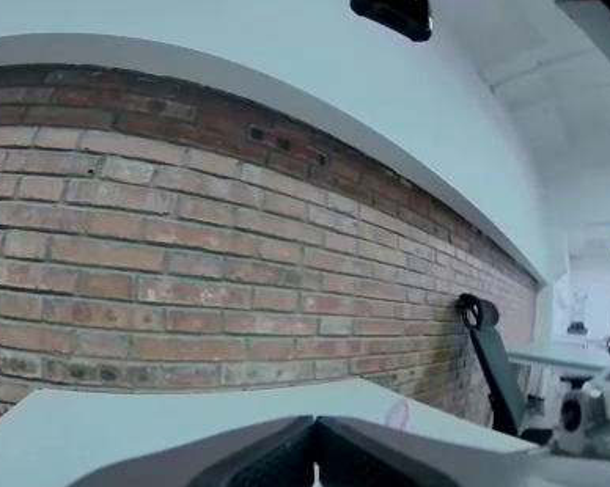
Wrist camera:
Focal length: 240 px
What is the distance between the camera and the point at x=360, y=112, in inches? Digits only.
23.2
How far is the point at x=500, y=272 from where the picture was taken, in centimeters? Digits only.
129.3
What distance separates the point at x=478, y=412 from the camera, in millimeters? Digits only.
1011
